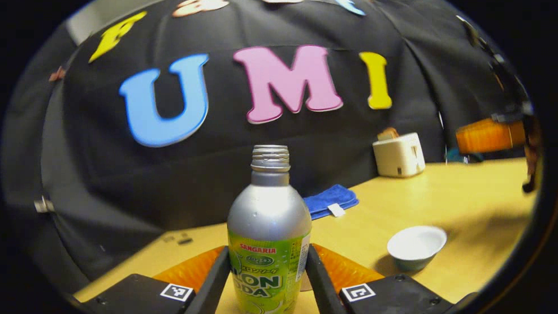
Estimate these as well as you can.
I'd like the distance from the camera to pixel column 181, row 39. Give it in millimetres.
455 mm
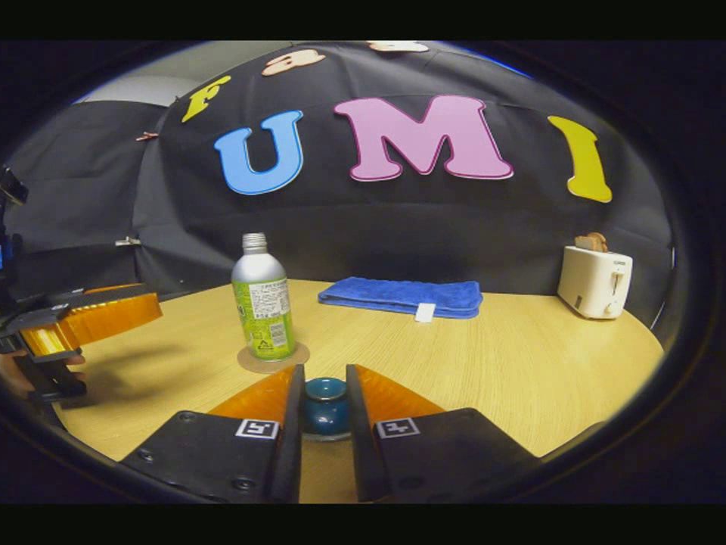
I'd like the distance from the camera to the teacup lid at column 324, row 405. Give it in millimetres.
101 mm
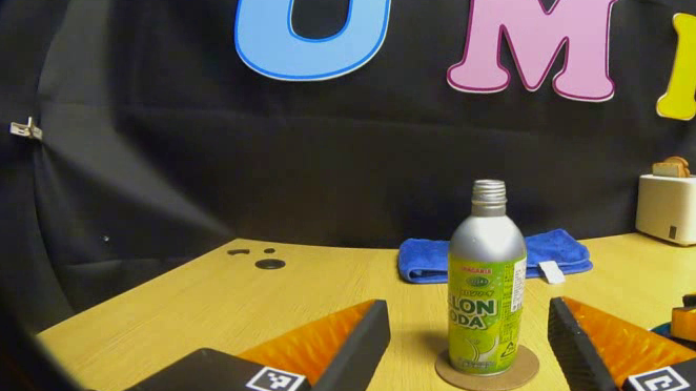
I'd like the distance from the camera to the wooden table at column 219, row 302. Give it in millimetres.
412 mm
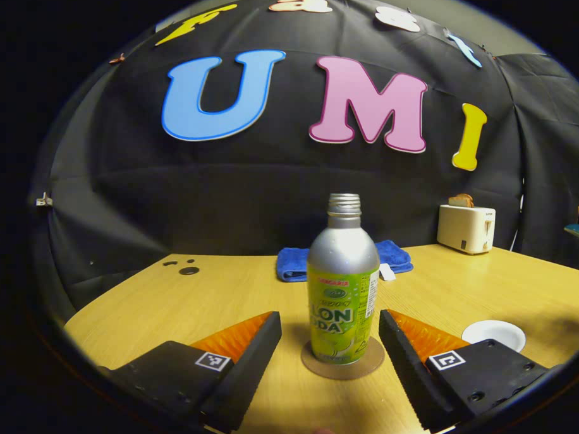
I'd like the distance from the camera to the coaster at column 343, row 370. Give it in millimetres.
136 mm
